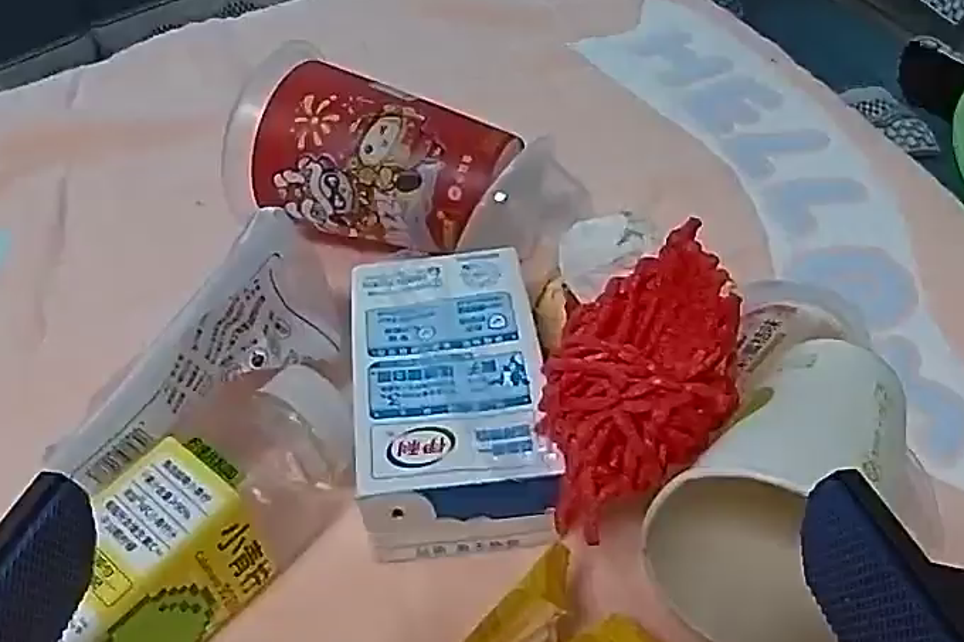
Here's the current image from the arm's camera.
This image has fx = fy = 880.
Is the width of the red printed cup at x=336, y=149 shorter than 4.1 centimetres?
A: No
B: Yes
A

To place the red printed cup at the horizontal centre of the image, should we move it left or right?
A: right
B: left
A

